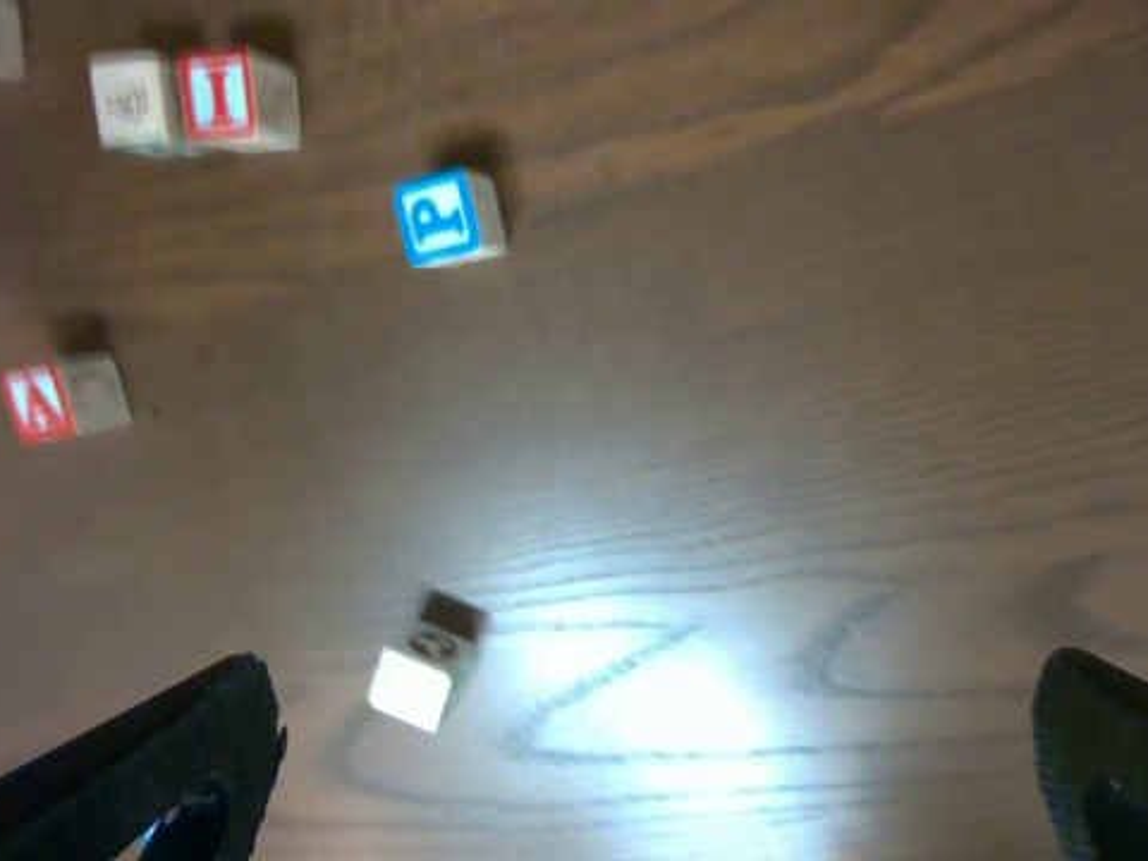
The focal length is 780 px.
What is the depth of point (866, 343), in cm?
29.9
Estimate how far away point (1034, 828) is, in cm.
32.7
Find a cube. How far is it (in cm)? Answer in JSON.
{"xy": [446, 202], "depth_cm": 28.3}
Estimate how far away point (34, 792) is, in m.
0.062
